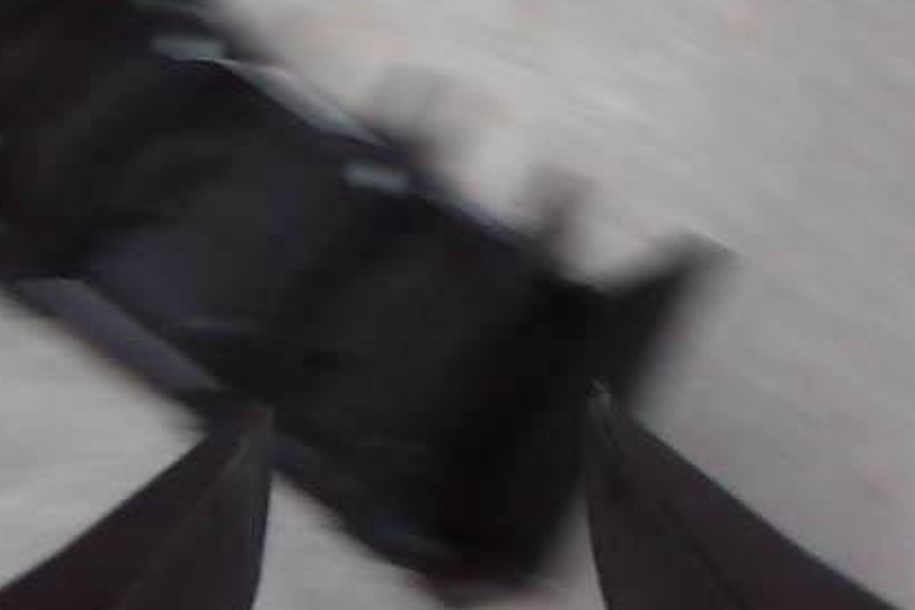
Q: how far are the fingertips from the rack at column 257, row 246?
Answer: 22.1 centimeters.
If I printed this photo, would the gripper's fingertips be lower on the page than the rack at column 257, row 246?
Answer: Yes.
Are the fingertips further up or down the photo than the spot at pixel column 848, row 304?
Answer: Down.
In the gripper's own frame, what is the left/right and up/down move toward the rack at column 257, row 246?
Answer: Left 5.8 centimeters / down 6.5 centimeters.
